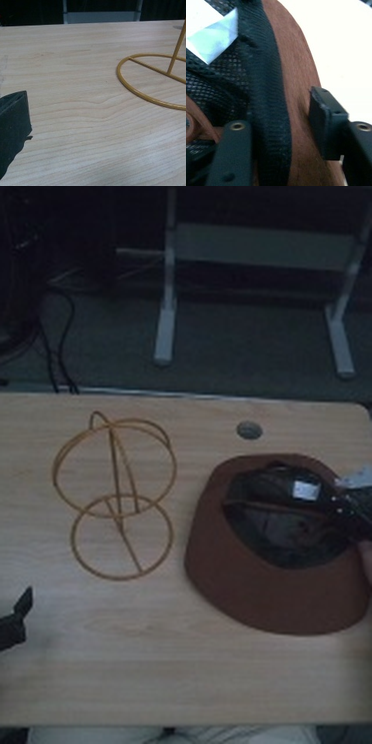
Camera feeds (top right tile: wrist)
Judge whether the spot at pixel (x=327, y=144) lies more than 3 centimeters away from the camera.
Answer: yep
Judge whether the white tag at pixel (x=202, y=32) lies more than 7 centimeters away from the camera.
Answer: yep
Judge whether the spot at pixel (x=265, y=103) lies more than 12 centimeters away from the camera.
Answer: nope
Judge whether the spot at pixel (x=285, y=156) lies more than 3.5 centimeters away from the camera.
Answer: yep
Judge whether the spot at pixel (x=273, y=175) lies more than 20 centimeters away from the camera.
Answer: nope
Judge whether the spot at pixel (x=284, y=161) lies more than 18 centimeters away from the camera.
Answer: nope
